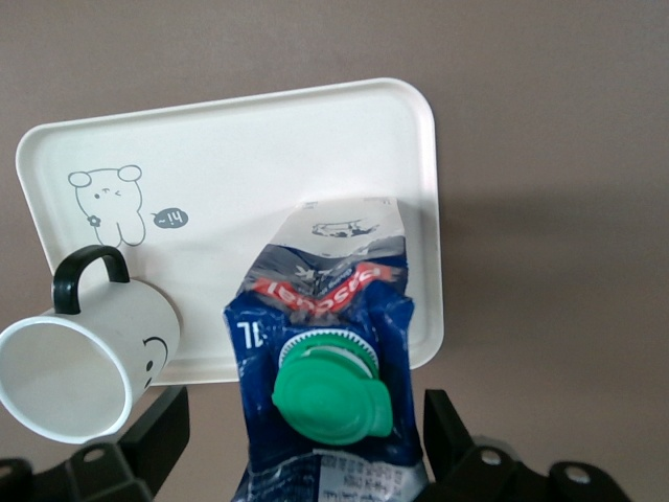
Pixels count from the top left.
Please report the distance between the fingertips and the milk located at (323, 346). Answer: Around 0.057 m
